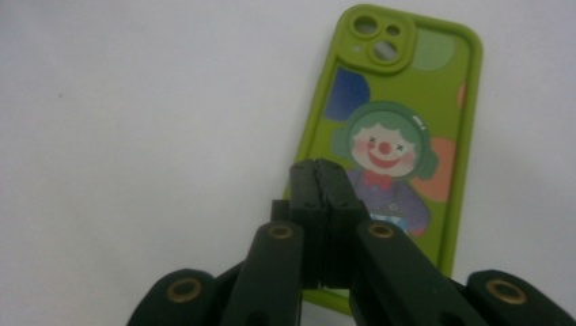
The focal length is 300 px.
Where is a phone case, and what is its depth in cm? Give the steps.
Pixel: (389, 125)
Endpoints: (308, 118), (468, 152)
Size in pixels = sqrt((468 - 308)^2 + (152 - 118)^2) = 164 px
True size: about 7.5 cm
Distance = focal length * true size / size in pixels = 300 * 7.5 / 164 = 13.7 cm
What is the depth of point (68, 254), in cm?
13.9
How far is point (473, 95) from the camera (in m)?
0.143
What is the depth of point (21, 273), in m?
0.137
